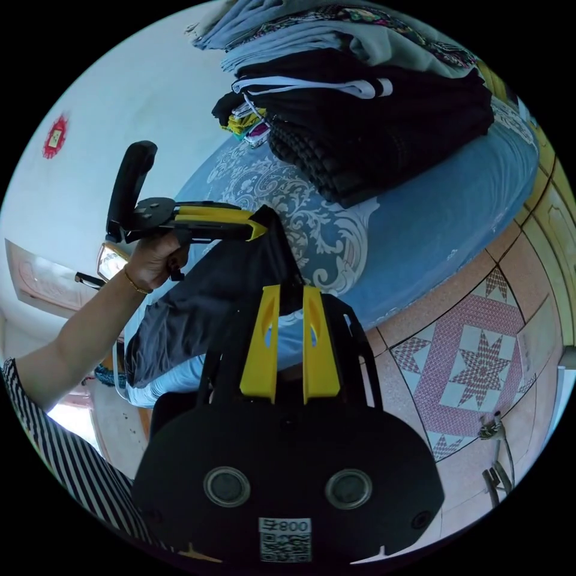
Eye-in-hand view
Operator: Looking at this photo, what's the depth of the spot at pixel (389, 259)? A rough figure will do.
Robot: 21 cm
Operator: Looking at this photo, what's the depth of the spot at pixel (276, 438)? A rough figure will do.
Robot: 4 cm
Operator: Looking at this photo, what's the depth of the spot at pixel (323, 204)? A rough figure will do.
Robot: 26 cm
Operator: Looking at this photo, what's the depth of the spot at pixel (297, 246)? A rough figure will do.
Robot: 27 cm
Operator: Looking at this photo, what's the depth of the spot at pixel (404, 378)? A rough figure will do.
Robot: 62 cm
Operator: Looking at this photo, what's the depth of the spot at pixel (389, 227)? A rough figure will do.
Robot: 20 cm
